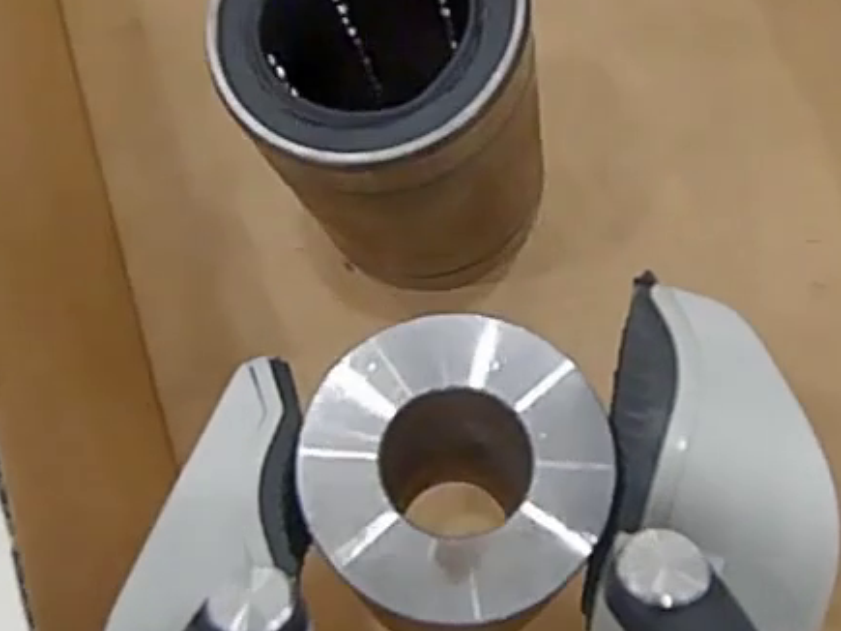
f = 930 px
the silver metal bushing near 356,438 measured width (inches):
1.5
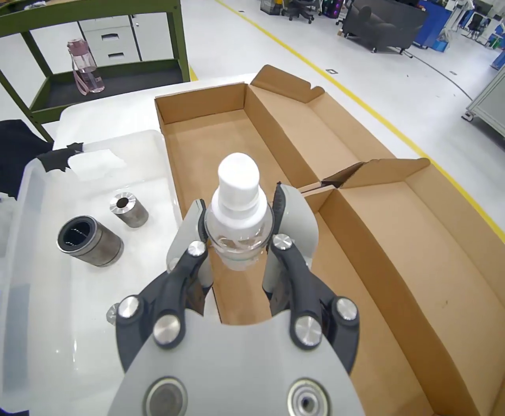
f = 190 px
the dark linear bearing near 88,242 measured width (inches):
2.1
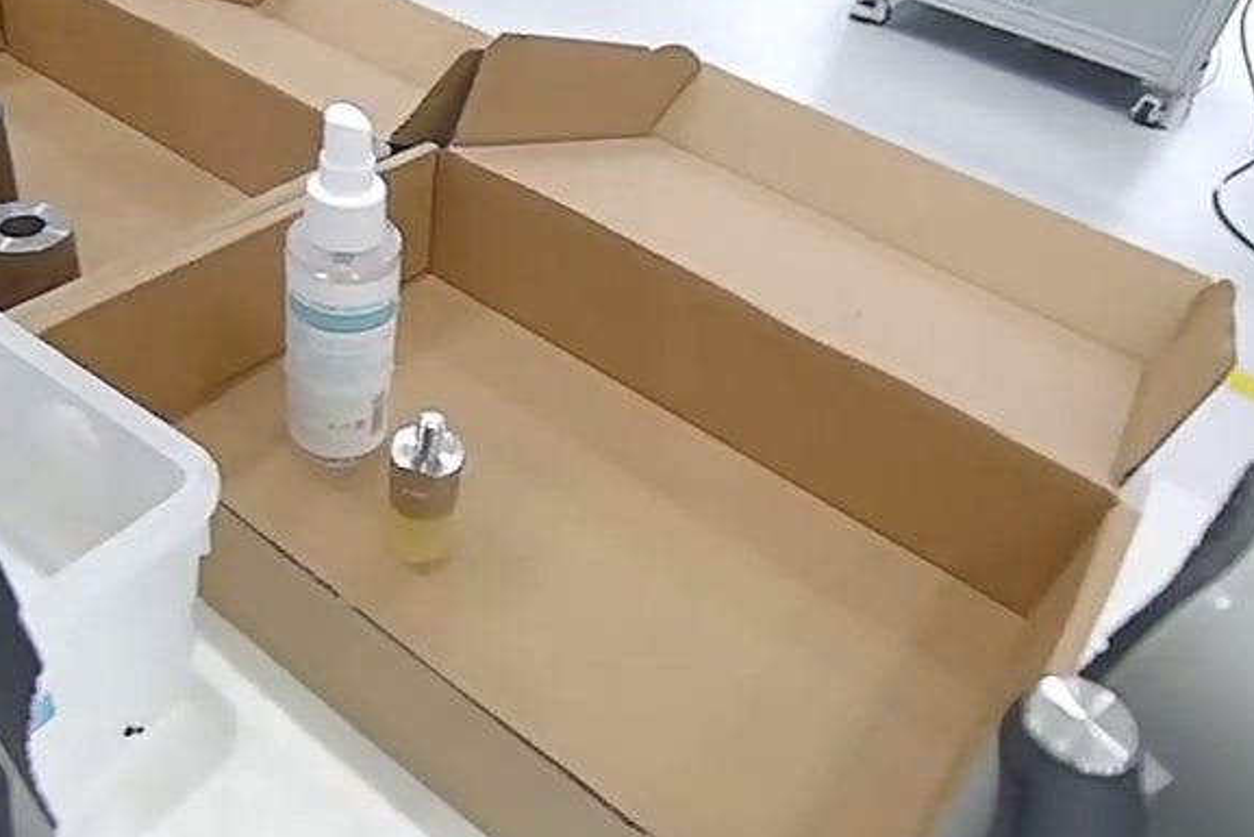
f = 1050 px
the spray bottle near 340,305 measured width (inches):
1.5
